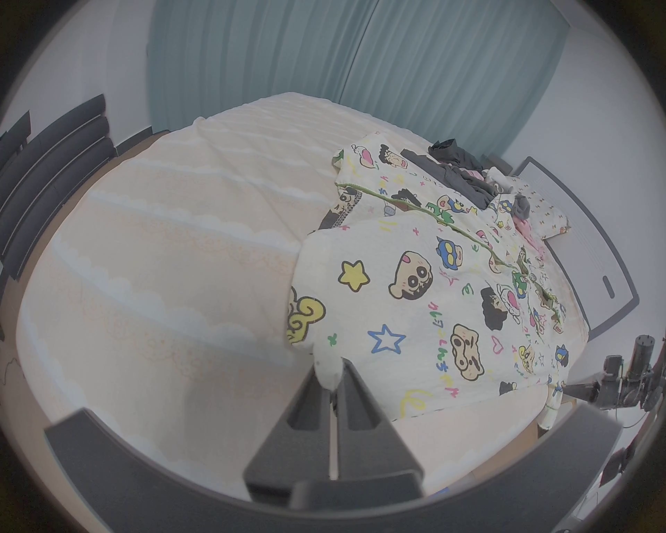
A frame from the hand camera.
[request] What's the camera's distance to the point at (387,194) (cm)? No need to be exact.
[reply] 22 cm
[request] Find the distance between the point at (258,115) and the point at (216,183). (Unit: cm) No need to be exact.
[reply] 36 cm
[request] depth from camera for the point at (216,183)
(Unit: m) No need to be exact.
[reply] 0.16 m
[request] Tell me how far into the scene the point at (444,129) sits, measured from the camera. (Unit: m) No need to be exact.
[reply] 1.15 m
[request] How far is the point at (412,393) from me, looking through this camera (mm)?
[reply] 86 mm
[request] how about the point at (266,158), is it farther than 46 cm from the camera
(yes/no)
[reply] no
